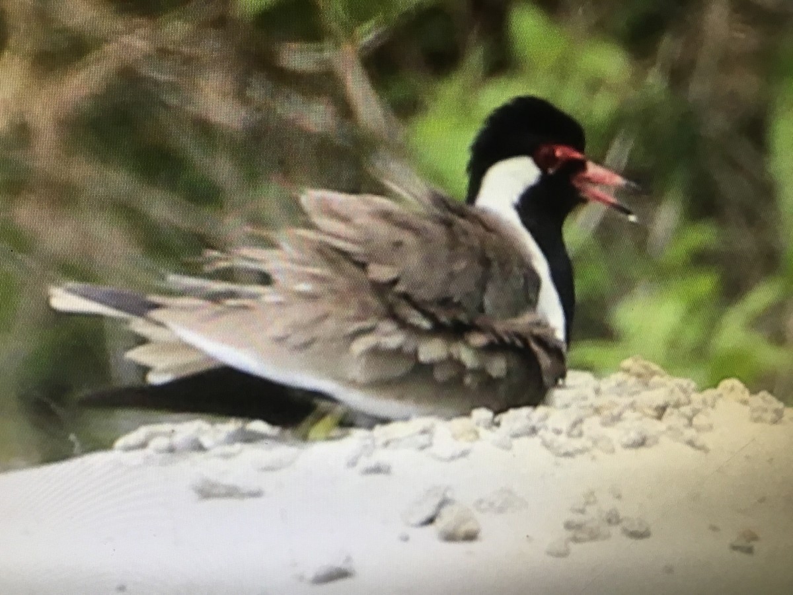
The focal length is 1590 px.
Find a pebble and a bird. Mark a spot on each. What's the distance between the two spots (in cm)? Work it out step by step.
Pebble: at (223, 488), depth: about 73.2 cm
Bird: at (382, 293), depth: about 74.4 cm
Offset across the image: about 11.6 cm
Depth offset = 74.4 - 73.2 = 1.2 cm
Total distance = sqrt(offset across the image^2 + depth offset^2) = sqrt(11.6^2 + 1.2^2) = 11.7 cm
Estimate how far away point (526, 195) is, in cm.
75.0
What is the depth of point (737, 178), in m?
0.75
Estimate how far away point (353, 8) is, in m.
0.75
